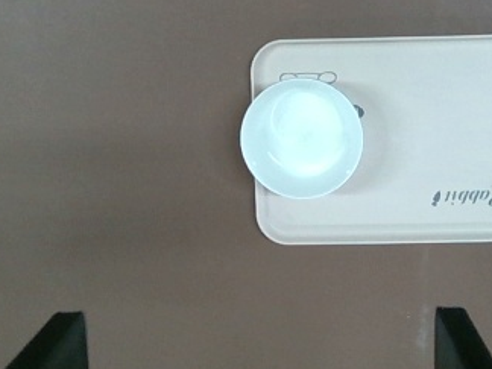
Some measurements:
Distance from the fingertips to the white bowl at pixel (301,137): 45 centimetres.
